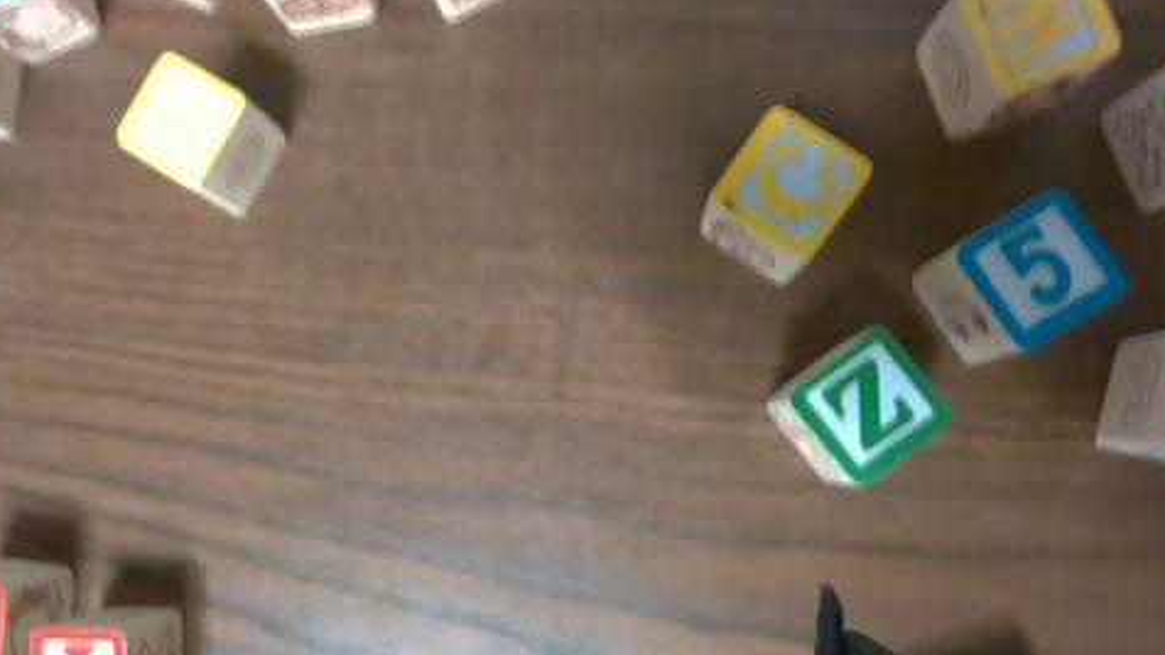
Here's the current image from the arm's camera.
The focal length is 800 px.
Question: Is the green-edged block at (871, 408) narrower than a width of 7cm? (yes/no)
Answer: Yes

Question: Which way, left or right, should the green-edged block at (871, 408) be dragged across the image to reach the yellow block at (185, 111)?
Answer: Left

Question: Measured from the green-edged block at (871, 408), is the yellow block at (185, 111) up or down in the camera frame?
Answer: Up

